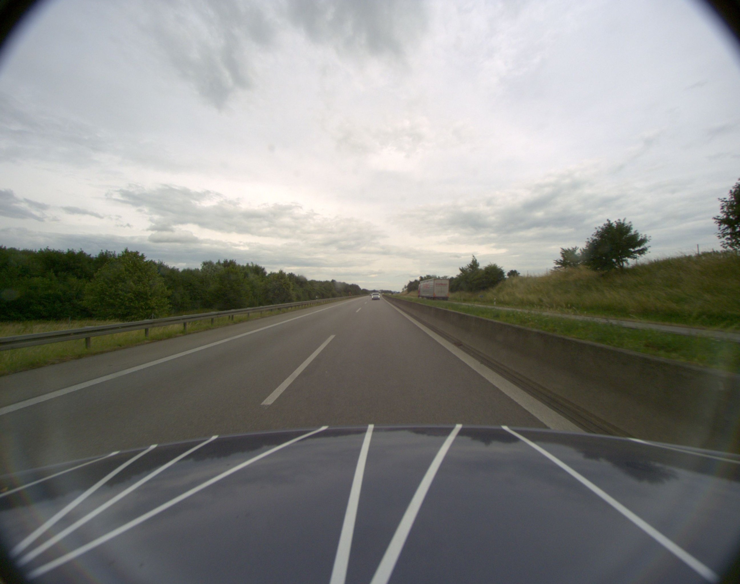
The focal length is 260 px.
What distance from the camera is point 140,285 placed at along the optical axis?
804 inches

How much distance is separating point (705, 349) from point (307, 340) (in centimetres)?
1239

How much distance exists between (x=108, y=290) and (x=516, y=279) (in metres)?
51.0

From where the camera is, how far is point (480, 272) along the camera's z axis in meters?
53.2

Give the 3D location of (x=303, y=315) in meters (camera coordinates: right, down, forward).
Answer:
(-5.16, 1.59, 19.76)

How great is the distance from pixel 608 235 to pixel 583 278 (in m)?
5.86

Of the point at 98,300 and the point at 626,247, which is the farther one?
the point at 626,247

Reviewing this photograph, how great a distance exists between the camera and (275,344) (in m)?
8.77

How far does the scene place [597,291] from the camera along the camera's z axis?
2529 centimetres

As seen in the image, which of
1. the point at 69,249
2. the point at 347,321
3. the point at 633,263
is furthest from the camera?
the point at 69,249

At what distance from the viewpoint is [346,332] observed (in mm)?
10912

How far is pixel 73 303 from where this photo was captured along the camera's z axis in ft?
111

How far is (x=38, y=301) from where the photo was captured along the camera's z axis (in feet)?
103

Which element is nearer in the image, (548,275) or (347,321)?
(347,321)

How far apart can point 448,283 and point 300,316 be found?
2809 centimetres

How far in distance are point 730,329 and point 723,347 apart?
8.99 metres

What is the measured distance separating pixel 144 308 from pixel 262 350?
62.4 ft

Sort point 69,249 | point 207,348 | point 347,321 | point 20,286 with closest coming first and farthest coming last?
1. point 207,348
2. point 347,321
3. point 20,286
4. point 69,249

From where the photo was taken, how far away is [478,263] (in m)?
61.9

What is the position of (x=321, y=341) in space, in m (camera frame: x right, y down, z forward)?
(-1.77, 1.64, 9.17)

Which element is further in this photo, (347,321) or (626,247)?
(626,247)

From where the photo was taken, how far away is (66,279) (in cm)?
4152

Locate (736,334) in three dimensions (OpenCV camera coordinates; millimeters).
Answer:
(15701, 1700, 11172)
